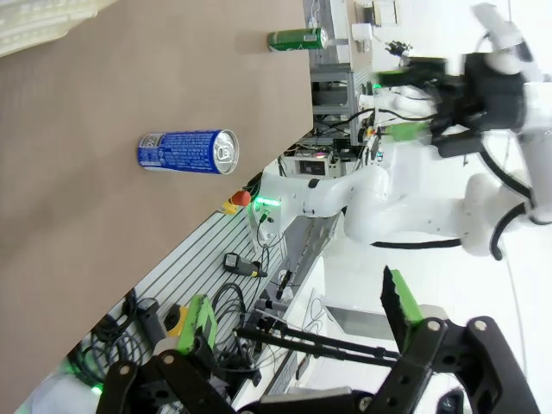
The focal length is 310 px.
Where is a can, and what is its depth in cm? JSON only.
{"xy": [192, 151], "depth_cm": 34.2}
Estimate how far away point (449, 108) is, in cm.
28.2
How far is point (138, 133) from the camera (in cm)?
38.4
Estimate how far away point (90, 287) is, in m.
0.335
